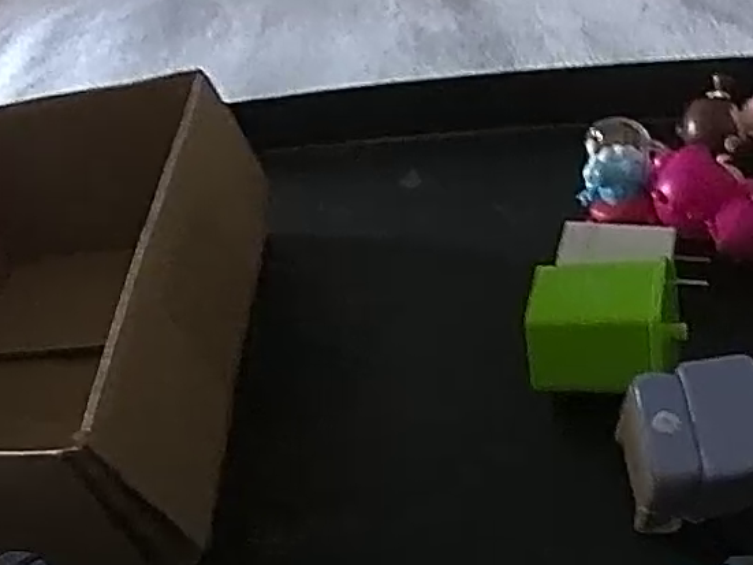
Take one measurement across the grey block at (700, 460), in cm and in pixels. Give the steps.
Actual size ~ 4.6 cm
Edges: (675, 370), (717, 517)
Size in the image = sqrt((717 - 675)**2 + (517 - 370)**2) = 153 px
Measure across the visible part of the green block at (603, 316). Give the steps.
Actual size ~ 4.2 cm
Edges: (601, 263), (608, 392)
Size in the image = sqrt((608 - 601)**2 + (392 - 263)**2) = 129 px
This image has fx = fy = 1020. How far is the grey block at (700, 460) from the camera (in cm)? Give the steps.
Depth = focal length * actual size / size in the image = 1020 * 4.6 / 153 = 30.7 cm
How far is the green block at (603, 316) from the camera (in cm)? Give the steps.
Depth = focal length * actual size / size in the image = 1020 * 4.2 / 129 = 33.2 cm
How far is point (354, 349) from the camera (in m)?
0.388
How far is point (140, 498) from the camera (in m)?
0.296
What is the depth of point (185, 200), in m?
0.354
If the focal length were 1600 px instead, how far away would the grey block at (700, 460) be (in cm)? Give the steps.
Depth = focal length * actual size / size in the image = 1600 * 4.6 / 153 = 48.1 cm
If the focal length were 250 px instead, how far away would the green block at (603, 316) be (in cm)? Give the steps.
Depth = focal length * actual size / size in the image = 250 * 4.2 / 129 = 8.1 cm
